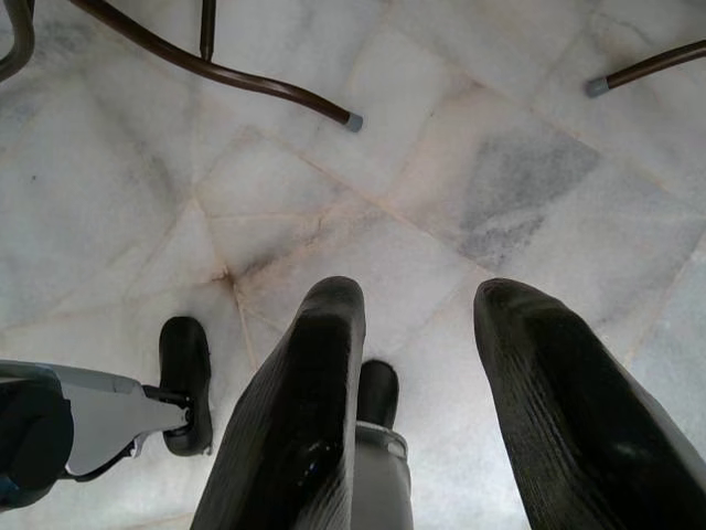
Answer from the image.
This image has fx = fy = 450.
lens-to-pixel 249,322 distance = 663 millimetres.
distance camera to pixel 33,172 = 711 millimetres.
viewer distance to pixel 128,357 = 666 millimetres.
